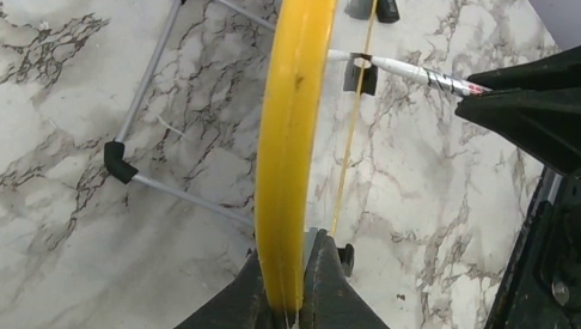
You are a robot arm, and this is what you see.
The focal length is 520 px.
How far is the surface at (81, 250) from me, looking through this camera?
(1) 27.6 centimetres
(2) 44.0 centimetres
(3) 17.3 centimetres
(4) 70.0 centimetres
(1) 27.6 centimetres
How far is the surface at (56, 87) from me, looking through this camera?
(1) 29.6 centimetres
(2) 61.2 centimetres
(1) 29.6 centimetres
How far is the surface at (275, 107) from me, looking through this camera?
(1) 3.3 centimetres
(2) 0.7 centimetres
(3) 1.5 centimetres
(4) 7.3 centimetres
(4) 7.3 centimetres
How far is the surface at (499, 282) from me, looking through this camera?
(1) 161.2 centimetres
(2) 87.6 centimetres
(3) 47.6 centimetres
(3) 47.6 centimetres
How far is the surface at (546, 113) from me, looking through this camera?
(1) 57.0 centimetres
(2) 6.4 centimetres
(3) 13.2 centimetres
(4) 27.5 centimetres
(4) 27.5 centimetres
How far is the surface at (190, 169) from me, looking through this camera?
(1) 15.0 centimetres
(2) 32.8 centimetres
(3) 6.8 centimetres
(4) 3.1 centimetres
(2) 32.8 centimetres
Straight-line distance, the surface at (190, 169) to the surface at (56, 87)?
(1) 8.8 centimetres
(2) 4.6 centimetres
(1) 8.8 centimetres
